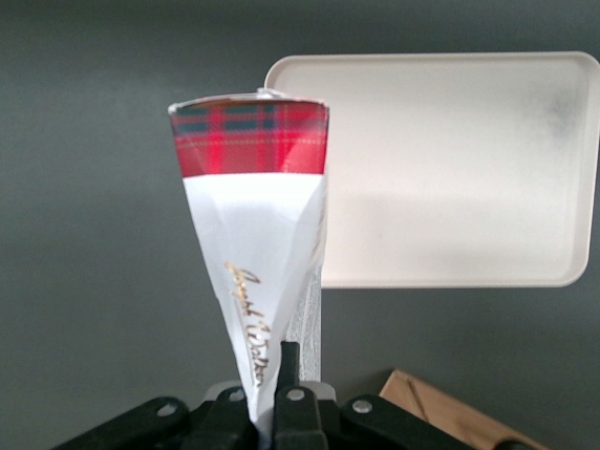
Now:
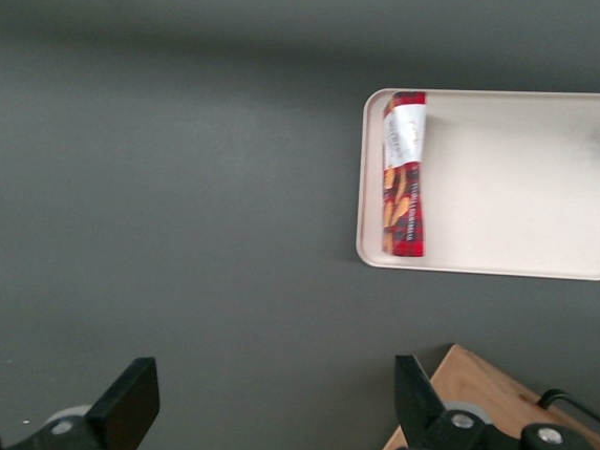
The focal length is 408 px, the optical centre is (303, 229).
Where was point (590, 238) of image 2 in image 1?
[550, 236]
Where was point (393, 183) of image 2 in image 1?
hidden
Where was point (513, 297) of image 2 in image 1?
[461, 311]
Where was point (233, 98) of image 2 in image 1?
[91, 77]
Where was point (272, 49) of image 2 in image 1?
[135, 7]
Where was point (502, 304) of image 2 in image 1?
[449, 320]
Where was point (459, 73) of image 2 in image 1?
[385, 31]
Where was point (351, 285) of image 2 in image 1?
hidden
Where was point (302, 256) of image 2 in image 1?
[203, 278]
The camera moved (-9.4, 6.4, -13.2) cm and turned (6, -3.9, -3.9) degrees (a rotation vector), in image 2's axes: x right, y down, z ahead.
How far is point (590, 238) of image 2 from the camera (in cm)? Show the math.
Match in image 1: (550, 236)
Lens distortion: small
Corrected for the turn = (550, 236) rotated by (-6, 3.9, 3.9) degrees = (590, 299)
Parallax in y = 299 - 238 = 61 px
Pixels from centre = 299 - 229 = 70 px
Depth = (focal length · move down - pixels from centre · move ahead) / parallax = (408 · 6.4 - 70 · (-13.2)) / 61 = (2611.2 - (-924)) / 61 = 3535.2 / 61 = 58.0 cm
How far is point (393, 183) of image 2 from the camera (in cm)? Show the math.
Match in image 1: hidden, so can't triangulate
Depth ≈ 57.4 cm
